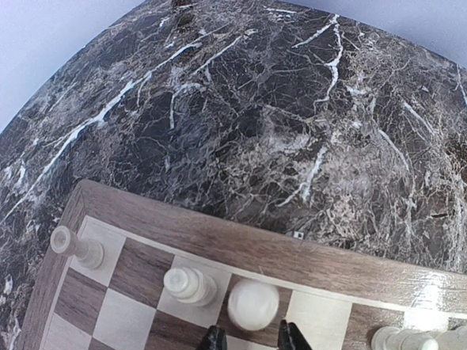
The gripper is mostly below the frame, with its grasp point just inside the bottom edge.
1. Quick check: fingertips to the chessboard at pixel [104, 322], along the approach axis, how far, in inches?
0.7 in.
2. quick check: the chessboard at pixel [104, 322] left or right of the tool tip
Left.
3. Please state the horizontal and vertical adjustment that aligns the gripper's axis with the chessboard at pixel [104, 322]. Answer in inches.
3.0 in to the left / 1.0 in down.
